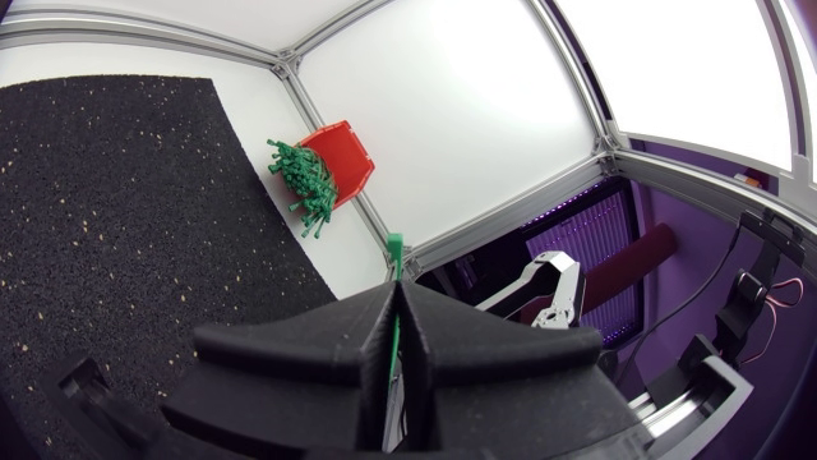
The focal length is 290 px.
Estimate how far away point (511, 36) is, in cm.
66.9
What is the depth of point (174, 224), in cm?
26.0
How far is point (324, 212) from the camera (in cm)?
47.0
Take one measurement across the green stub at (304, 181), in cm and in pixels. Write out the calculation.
True span ≈ 14.8 cm
Endpoints: (286, 144), (325, 223)
Span in pixels = √((325 - 286)² + (223 - 144)²) = 88 px
